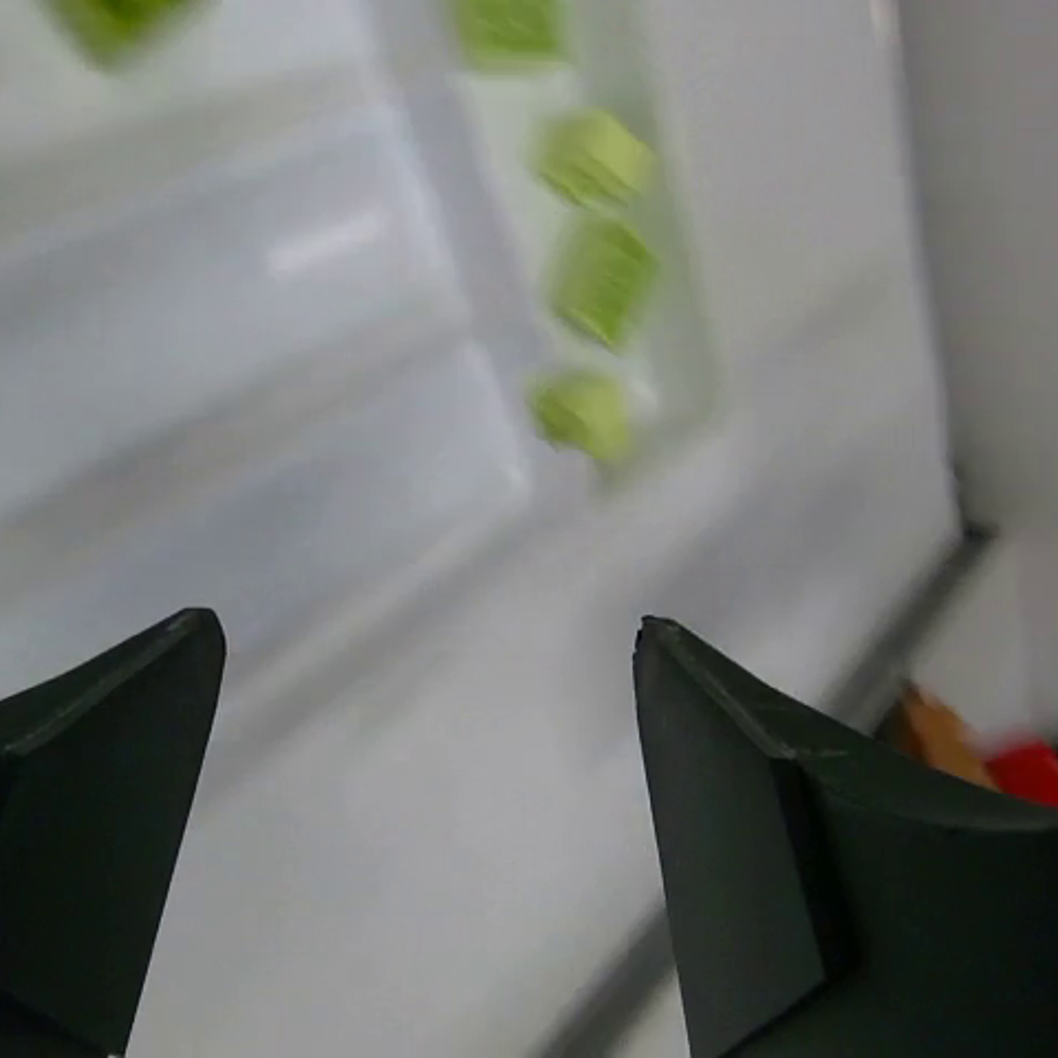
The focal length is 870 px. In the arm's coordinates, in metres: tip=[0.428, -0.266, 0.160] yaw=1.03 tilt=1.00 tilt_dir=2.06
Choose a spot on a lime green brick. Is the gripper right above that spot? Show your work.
Lime green brick: at (596, 159)
Going straight down, the gripper lands at: (141, 562)
Error right in the picture ~ 0.165 m
Error up in the picture ~ 0.147 m
Picture right, in the arm's axes = (cos(yaw), sin(yaw)) = (cos(1.03), sin(1.03)) = (0.515, 0.857)
Picture up, in the arm's axes = (-sin(yaw), cos(yaw)) = (-0.857, 0.515)
Move = error right * picture right + error up * picture up = 0.165 * (0.515, 0.857) + 0.147 * (-0.857, 0.515) = (-0.041, 0.217) m
New position = tip + move = (0.428, -0.266) + (-0.041, 0.217) = (0.387, -0.049) m
Distance to move = sqrt((-0.041)**2 + 0.217**2) = 0.221 m
Lined up (within 0.02 m)? 0.221 >= 0.02, so no
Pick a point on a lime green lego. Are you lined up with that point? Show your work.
Lime green lego: at (611, 265)
Going straight down, the gripper lands at: (141, 562)
Error right in the picture ~ 0.182 m
Error up in the picture ~ 0.111 m
Picture right, in the arm's axes = (cos(yaw), sin(yaw)) = (cos(1.03), sin(1.03)) = (0.515, 0.857)
Picture up, in the arm's axes = (-sin(yaw), cos(yaw)) = (-0.857, 0.515)
Move = error right * picture right + error up * picture up = 0.182 * (0.515, 0.857) + 0.111 * (-0.857, 0.515) = (-0.001, 0.213) m
New position = tip + move = (0.428, -0.266) + (-0.001, 0.213) = (0.427, -0.053) m
Distance to move = sqrt((-0.001)**2 + 0.213**2) = 0.213 m
Lined up (within 0.02 m)? 0.213 >= 0.02, so no
